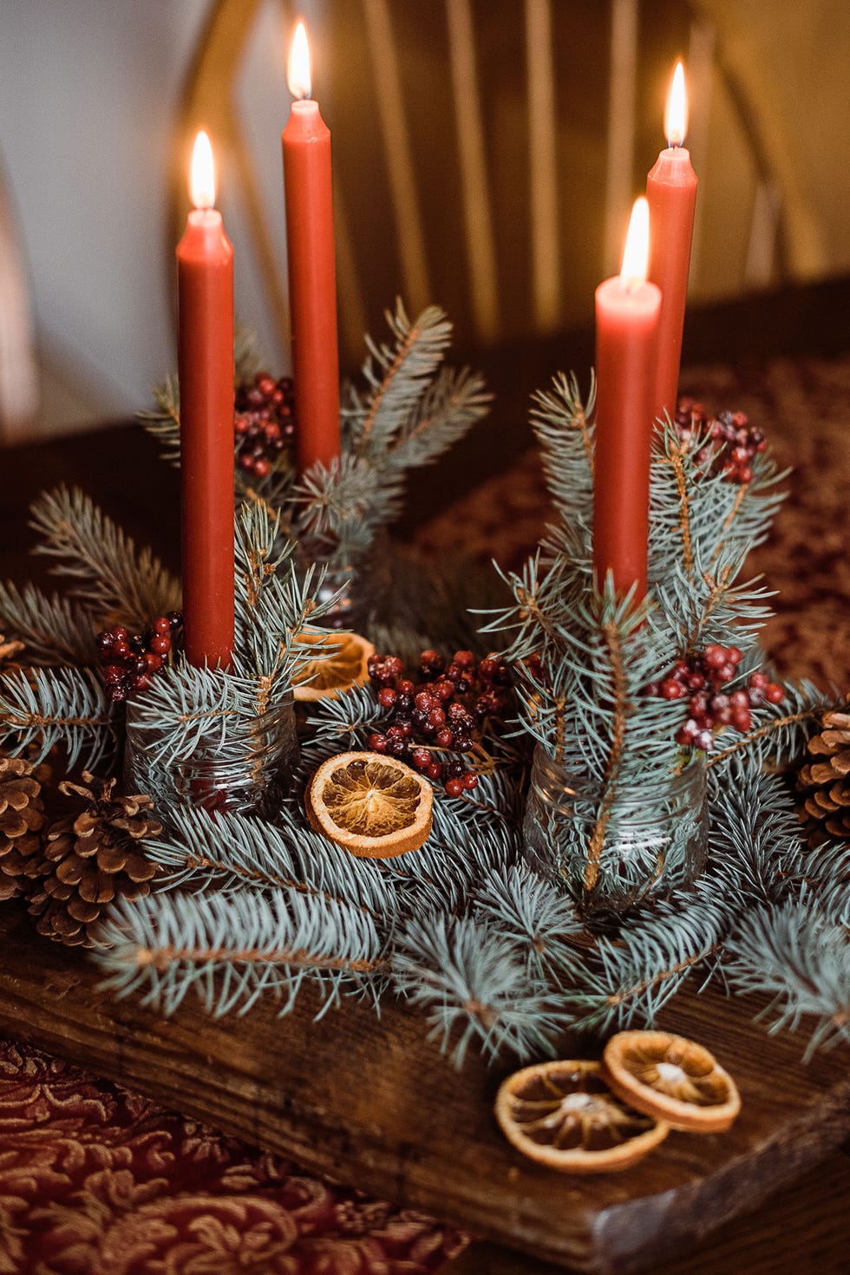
Along the viewing direction, how far away is the dried citrus slice on board seen at (573,1120)? No need to be exact. About 68 centimetres
The clear glass jar seen at (616,833) to the red taper candle seen at (208,420), how far? No need to be exact. About 22 centimetres
does the brown pine cone seen at (92,859) exceed 40 centimetres in distance from the camera
Reply YES or NO. YES
